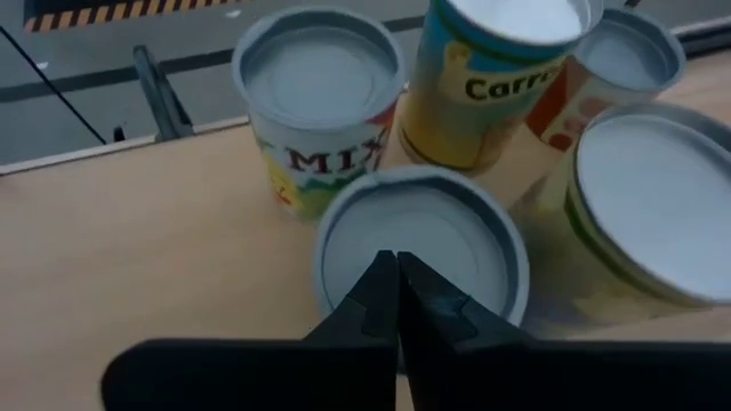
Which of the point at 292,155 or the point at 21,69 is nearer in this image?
the point at 292,155

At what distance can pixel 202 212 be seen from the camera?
19.8cm

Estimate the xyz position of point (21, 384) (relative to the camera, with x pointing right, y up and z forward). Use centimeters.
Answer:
(-15.2, -7.6, 16.1)

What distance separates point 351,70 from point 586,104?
0.139m

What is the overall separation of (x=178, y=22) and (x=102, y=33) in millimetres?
273

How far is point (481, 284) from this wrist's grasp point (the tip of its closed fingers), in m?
0.027

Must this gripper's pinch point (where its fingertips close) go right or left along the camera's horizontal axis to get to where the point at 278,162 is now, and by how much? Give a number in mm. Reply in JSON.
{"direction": "left", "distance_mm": 47}

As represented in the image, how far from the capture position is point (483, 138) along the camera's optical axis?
18.8cm

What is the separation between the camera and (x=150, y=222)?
19.4cm

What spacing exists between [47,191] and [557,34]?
0.257 metres

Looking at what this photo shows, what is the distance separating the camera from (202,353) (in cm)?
3.5

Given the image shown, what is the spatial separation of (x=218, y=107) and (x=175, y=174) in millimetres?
1188

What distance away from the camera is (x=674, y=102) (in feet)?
1.071

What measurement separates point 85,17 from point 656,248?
1883mm

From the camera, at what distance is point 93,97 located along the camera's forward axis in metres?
1.245

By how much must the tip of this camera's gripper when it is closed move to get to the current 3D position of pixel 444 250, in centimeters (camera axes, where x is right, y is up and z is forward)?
(1.5, 0.6, 1.1)

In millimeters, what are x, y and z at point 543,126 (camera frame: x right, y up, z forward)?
(110, 53, 232)

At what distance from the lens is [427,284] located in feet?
0.271

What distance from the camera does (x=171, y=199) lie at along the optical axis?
200 millimetres

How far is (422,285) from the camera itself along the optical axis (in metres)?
0.082

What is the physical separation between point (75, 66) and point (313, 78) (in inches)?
62.84

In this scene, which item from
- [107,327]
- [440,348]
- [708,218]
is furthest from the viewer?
[107,327]

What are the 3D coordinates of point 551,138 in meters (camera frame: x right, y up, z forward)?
(0.116, 0.045, 0.233)

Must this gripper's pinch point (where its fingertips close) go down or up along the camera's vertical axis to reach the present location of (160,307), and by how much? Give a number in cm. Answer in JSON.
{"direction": "down", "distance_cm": 2.8}

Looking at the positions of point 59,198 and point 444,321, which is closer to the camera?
point 444,321

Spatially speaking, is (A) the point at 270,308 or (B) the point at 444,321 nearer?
(B) the point at 444,321

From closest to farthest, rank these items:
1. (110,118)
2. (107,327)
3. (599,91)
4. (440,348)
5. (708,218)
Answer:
(440,348) → (708,218) → (107,327) → (599,91) → (110,118)
